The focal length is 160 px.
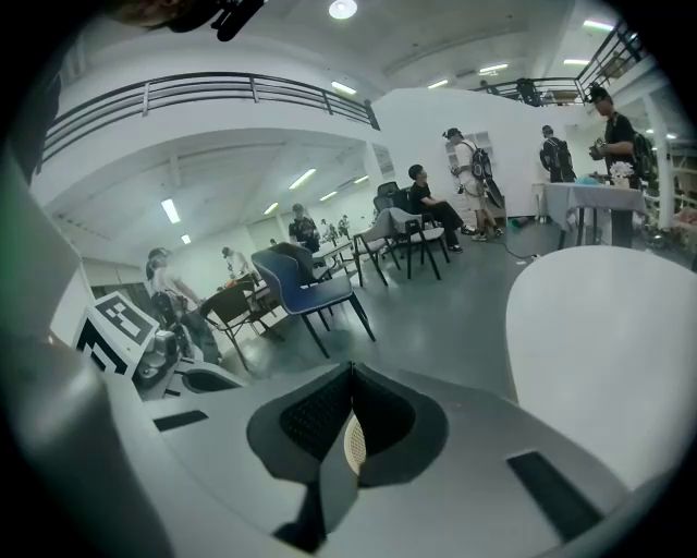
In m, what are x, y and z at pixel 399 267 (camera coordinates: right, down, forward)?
(0.697, -0.157, 2.293)

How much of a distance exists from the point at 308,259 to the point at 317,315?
0.699 metres

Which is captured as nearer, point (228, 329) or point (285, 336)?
point (228, 329)

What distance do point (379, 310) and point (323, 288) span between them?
0.612m

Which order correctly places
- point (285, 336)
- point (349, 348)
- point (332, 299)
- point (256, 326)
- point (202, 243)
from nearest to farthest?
point (332, 299), point (349, 348), point (285, 336), point (256, 326), point (202, 243)

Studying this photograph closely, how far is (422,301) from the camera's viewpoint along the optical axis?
4.688 feet

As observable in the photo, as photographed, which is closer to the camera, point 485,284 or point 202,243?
point 485,284

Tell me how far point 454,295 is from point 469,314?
11.53 inches

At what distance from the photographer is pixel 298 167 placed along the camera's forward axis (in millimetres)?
3747

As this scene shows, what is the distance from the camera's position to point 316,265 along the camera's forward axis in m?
2.648

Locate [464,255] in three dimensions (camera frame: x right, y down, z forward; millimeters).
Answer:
(1593, -321, 2014)

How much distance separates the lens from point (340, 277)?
1325mm

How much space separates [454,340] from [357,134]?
4.138m

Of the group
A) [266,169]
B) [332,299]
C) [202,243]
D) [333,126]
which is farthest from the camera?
[202,243]

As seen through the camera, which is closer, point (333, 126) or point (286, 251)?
point (286, 251)

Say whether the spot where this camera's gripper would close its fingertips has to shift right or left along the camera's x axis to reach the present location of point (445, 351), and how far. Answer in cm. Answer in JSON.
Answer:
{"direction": "right", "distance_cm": 58.8}

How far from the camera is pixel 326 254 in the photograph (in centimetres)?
254.5

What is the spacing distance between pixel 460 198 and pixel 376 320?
346.6cm

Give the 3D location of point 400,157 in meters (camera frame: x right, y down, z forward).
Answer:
(1.316, -3.210, 3.669)

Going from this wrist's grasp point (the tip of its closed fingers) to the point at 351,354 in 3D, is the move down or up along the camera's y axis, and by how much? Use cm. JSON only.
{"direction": "down", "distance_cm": 49.6}

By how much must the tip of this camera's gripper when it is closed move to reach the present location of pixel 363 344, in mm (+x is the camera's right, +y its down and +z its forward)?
(102, 444, 1067)

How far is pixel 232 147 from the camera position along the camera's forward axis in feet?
6.384

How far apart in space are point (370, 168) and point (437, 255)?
8.840 ft

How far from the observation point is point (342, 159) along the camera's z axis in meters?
4.110

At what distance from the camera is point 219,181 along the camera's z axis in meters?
2.633

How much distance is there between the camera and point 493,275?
136.3 cm

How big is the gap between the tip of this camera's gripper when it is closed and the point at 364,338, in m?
1.206
